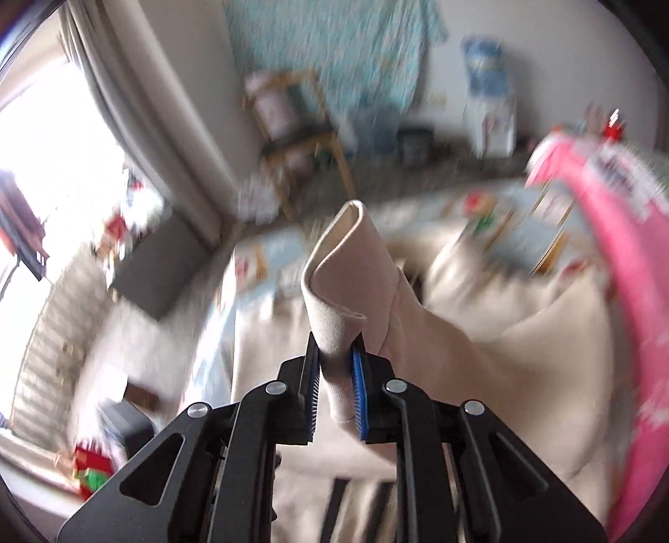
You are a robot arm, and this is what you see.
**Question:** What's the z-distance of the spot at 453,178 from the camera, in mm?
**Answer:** 1235 millimetres or so.

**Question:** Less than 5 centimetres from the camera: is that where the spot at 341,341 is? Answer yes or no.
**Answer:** No.

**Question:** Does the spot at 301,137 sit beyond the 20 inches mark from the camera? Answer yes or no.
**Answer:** Yes.

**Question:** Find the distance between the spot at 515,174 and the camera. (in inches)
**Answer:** Roughly 44.2 inches.

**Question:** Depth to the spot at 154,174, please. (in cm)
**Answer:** That's 109.6 centimetres.

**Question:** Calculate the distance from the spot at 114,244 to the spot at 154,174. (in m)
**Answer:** About 0.454 metres, straight-line.

